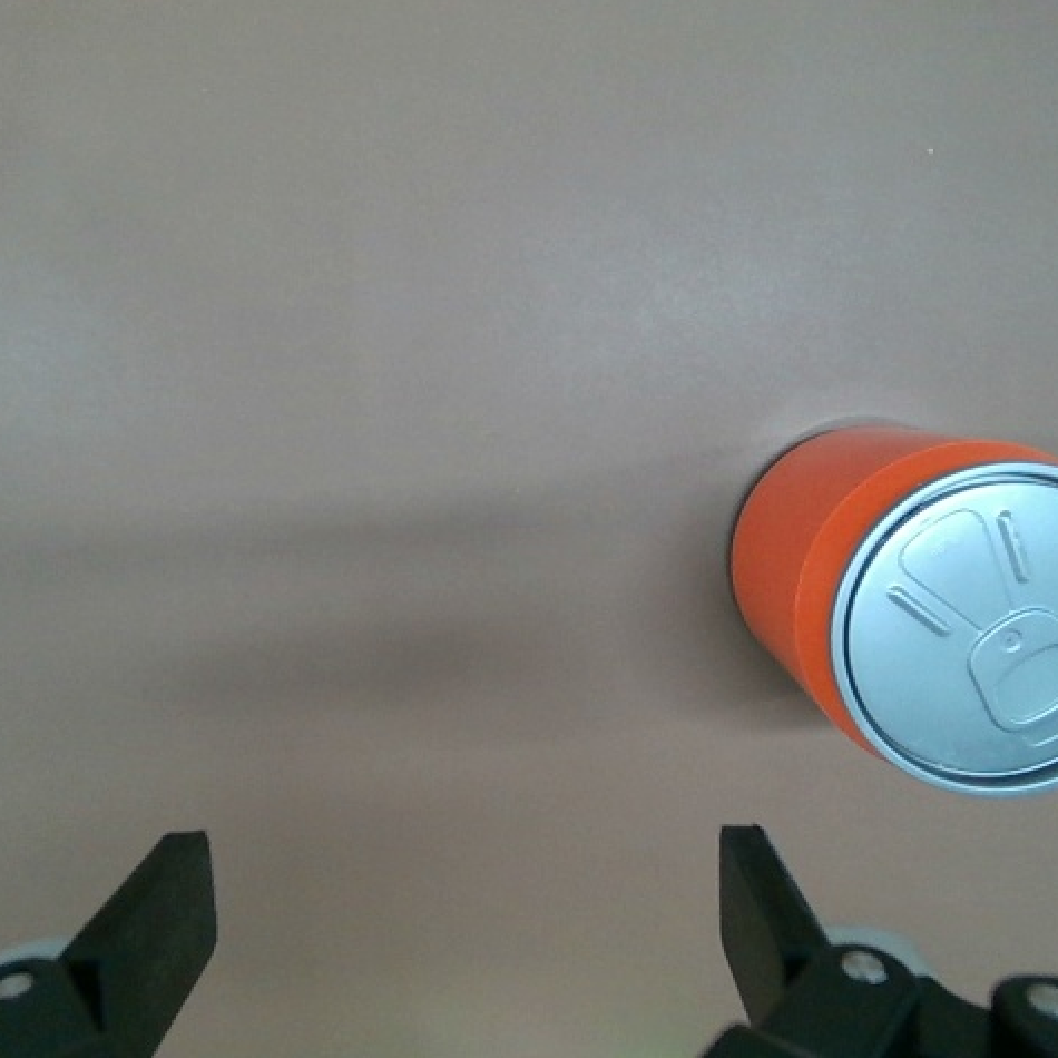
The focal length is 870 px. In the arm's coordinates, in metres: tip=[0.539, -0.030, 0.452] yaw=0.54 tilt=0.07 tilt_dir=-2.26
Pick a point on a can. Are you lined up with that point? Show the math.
Can: at (967, 600)
Where the gripper would land: (546, 520)
Offset right in the image ≈ 0.211 m
Offset up in the image ≈ -0.013 m
Image right, in the arm's axes = (cos(yaw), sin(yaw)) = (cos(0.54), sin(0.54)) = (0.858, 0.514)
Image up, in the arm's axes = (-sin(yaw), cos(yaw)) = (-0.514, 0.858)
Move = offset right × image right + offset up × image up = 0.211 × (0.858, 0.514) + (-0.013) × (-0.514, 0.858) = (0.188, 0.097) m
New position = tip + move = (0.539, -0.030) + (0.188, 0.097) = (0.727, 0.067) m
Length of the move = √(0.188² + 0.097²) = 0.212 m
Lined up (within 0.02 m)? 0.212 ≥ 0.02, so no
